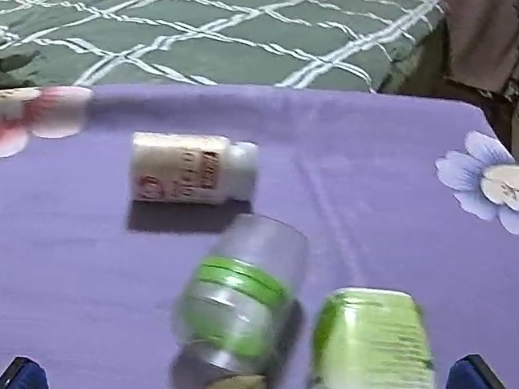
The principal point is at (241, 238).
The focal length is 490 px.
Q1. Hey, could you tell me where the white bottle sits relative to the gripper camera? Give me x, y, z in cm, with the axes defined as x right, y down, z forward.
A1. (-3.0, -3.2, 31.7)

